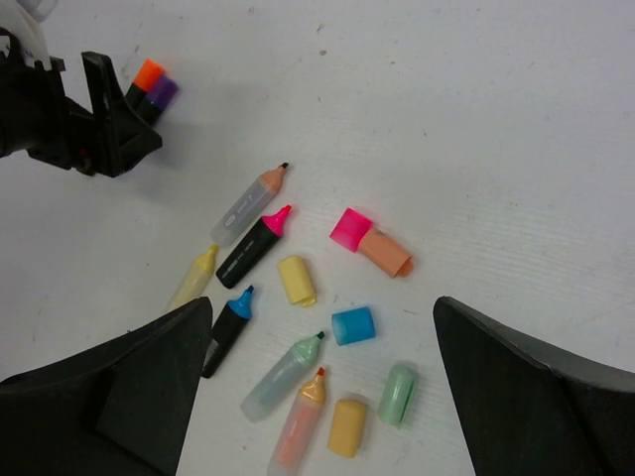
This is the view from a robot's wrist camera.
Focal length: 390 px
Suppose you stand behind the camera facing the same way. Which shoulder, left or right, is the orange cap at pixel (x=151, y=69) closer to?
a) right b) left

b

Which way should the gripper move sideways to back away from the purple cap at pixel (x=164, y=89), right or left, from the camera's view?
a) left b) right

b

